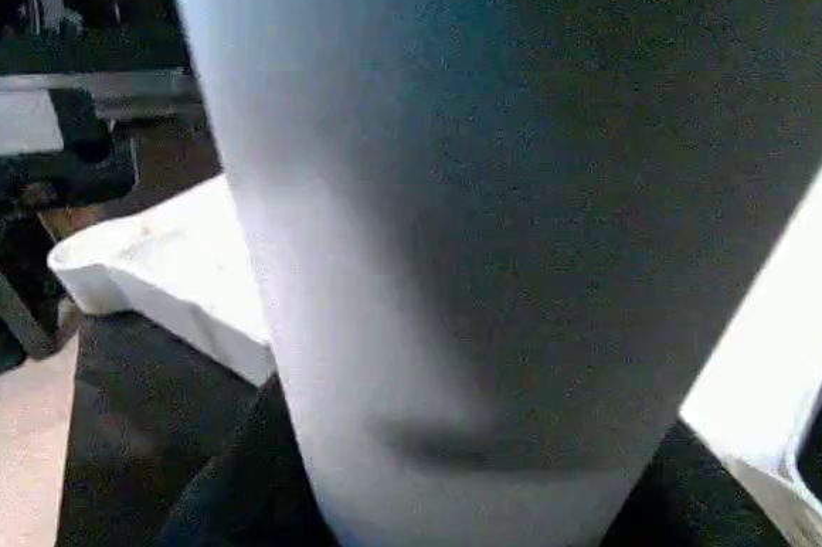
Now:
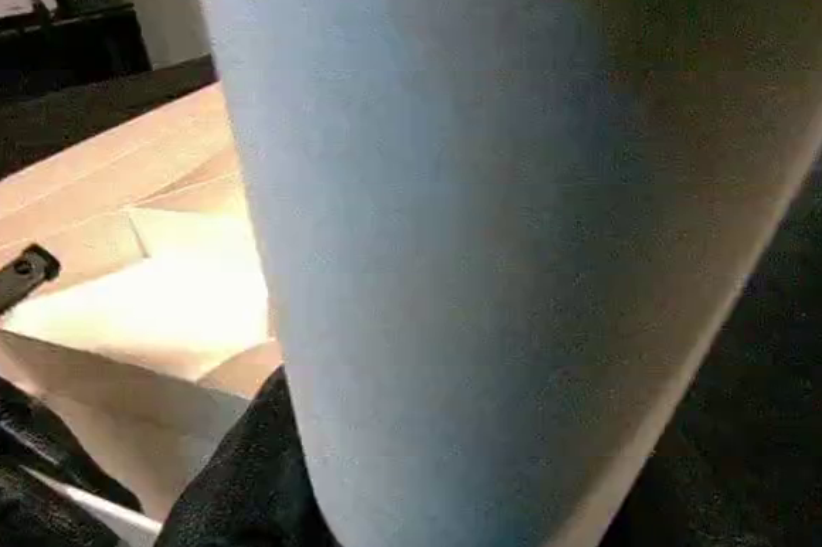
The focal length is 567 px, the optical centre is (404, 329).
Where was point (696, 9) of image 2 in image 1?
on the gripper
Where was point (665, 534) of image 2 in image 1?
on the gripper
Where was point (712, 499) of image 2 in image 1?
on the gripper
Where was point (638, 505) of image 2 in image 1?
on the gripper
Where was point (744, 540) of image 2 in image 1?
on the gripper
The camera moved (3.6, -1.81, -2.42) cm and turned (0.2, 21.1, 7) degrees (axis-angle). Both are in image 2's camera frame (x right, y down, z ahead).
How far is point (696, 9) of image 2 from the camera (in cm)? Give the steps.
Same point in image 1: it moves with the camera, so can't triangulate
Estimated depth ≈ 3.3 cm
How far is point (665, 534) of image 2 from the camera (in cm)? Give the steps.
Same point in image 1: it moves with the camera, so can't triangulate
Estimated depth ≈ 7.3 cm
